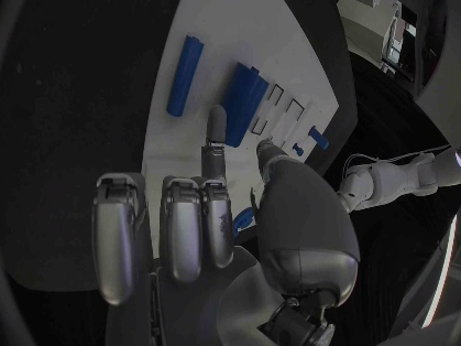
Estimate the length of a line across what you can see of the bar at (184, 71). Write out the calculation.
Real size ≈ 4.9 cm
Opposite edges: (172, 114), (195, 39)
Apparent size = √((195 - 172)² + (114 - 39)²) = 78 px
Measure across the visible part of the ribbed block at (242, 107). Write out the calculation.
Real size ≈ 3.1 cm
Opposite edges: (223, 97), (254, 113)
Apparent size = √((254 - 223)² + (113 - 97)²) = 35 px
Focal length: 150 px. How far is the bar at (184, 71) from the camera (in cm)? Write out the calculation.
Depth = focal length × real size / apparent size = 150 × 4.9 / 78 = 9.4 cm
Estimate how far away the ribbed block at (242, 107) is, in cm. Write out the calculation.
Depth = focal length × real size / apparent size = 150 × 3.1 / 35 = 13.3 cm
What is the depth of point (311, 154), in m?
0.39
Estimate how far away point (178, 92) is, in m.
0.10
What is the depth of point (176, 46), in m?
0.09
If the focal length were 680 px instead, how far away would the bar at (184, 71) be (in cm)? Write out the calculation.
Depth = focal length × real size / apparent size = 680 × 4.9 / 78 = 42.7 cm
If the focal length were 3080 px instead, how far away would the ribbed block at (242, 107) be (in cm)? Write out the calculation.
Depth = focal length × real size / apparent size = 3080 × 3.1 / 35 = 272.8 cm
